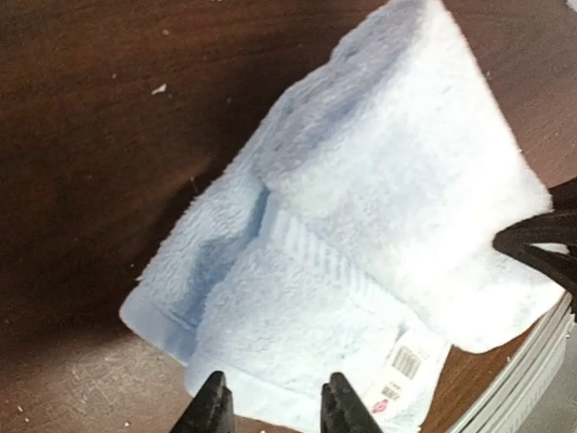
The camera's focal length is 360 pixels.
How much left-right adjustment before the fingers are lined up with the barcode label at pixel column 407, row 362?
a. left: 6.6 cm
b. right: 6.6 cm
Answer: b.
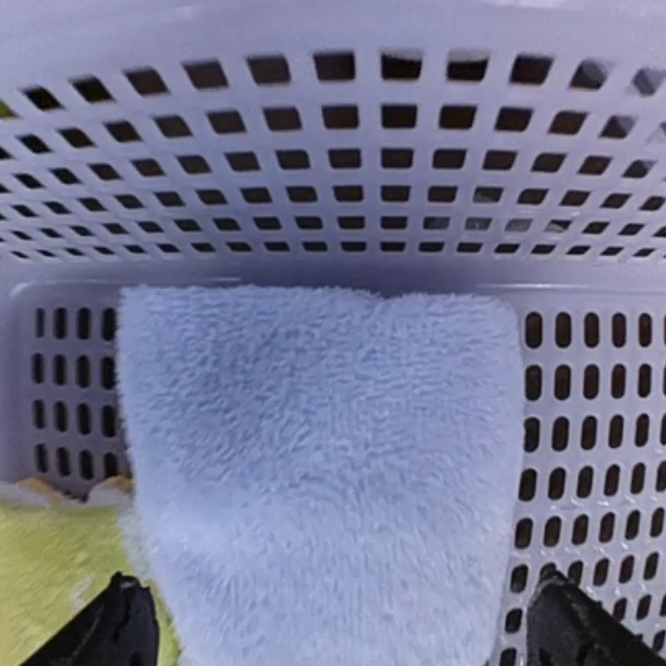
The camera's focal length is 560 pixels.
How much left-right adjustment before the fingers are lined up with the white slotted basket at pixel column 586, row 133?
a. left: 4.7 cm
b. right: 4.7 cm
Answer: b.
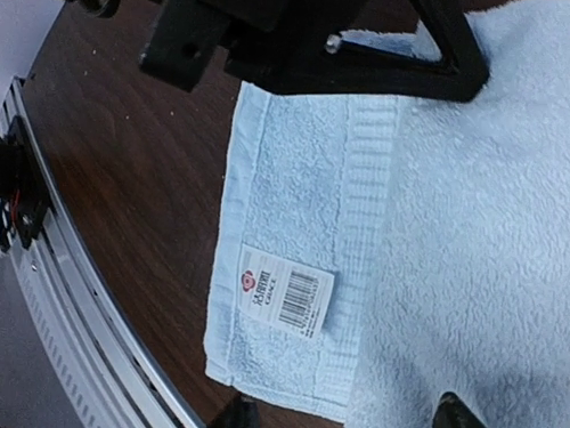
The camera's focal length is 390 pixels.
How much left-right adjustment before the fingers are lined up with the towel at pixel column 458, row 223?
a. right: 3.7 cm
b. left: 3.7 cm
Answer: a.
